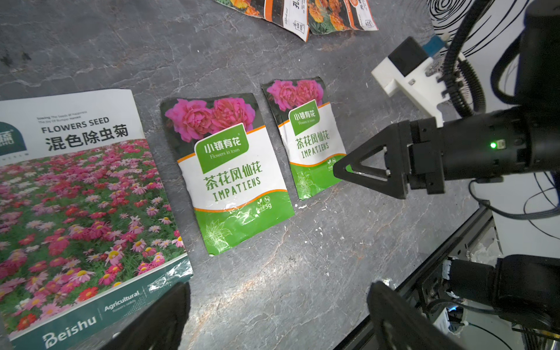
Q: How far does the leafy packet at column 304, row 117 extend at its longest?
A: approx. 14.6 cm
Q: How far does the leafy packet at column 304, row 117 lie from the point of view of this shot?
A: approx. 26.5 cm
